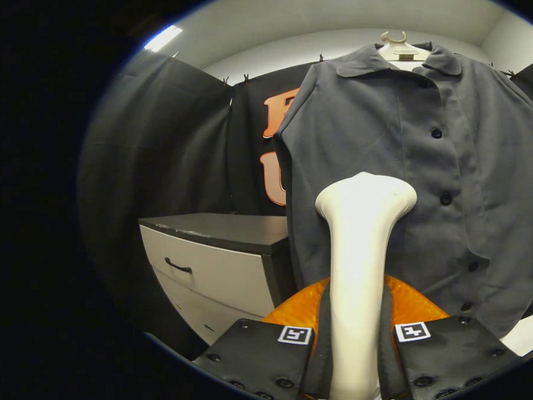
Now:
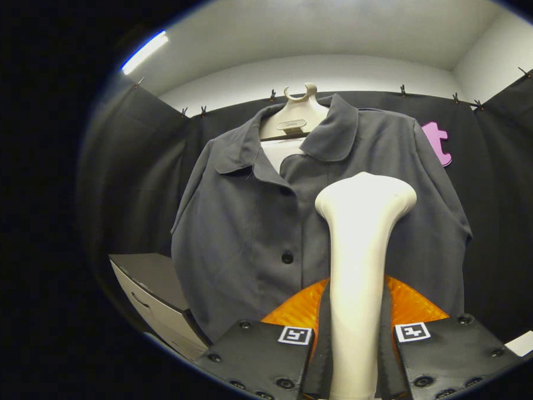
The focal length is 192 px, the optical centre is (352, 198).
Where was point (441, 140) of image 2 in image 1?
hidden
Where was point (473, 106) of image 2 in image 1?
[508, 75]
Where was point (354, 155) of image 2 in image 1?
[463, 74]
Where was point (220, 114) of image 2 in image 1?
[265, 79]
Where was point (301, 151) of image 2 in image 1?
[426, 65]
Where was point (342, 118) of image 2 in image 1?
[447, 53]
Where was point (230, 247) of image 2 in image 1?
[370, 133]
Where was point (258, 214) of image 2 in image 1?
[402, 103]
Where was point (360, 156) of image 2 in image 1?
[468, 76]
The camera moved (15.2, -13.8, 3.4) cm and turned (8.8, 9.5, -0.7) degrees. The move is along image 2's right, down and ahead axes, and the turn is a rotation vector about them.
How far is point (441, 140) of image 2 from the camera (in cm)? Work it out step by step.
In image 1: hidden, so can't triangulate
Depth by eye ≈ 91.3 cm
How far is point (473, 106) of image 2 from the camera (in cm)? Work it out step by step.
In image 1: (508, 75)
Lens distortion: too large to triangulate
Depth by eye ≈ 101.2 cm
